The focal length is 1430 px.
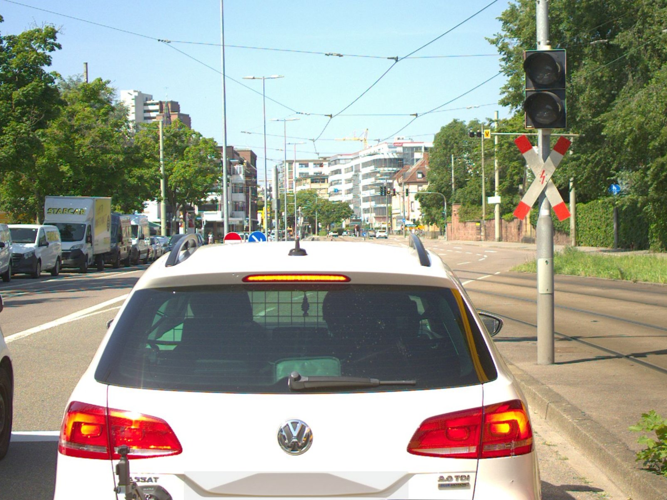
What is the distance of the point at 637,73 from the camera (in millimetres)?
57277

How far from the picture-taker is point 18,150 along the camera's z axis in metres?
53.5

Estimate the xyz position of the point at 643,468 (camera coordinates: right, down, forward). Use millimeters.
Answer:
(1750, 1227, 8058)

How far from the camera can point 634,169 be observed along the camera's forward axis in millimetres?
63184

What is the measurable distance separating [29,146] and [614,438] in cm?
4695

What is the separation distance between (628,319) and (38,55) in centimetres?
3873

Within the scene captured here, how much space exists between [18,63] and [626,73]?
954 inches

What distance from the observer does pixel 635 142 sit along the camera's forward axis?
5994 cm

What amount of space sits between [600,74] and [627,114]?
4.53m

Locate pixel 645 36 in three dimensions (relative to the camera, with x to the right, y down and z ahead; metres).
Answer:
(12.04, -8.18, 55.03)

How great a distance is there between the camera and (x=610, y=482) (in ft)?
27.8

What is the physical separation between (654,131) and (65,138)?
26.2m

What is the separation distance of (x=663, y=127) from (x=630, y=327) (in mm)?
34607

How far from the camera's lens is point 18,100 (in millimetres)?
54603

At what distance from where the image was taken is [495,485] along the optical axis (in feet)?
14.7

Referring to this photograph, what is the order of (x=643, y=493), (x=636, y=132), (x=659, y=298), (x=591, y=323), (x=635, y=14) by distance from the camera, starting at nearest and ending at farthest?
(x=643, y=493), (x=591, y=323), (x=659, y=298), (x=636, y=132), (x=635, y=14)

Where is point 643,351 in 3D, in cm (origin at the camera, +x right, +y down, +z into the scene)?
(333, 109, 1534)

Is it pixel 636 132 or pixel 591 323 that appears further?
pixel 636 132

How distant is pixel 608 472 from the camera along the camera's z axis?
28.6 feet

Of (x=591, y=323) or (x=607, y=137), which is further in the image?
(x=607, y=137)

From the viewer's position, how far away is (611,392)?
1158cm

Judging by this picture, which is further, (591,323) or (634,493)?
(591,323)

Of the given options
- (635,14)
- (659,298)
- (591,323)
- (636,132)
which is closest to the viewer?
(591,323)
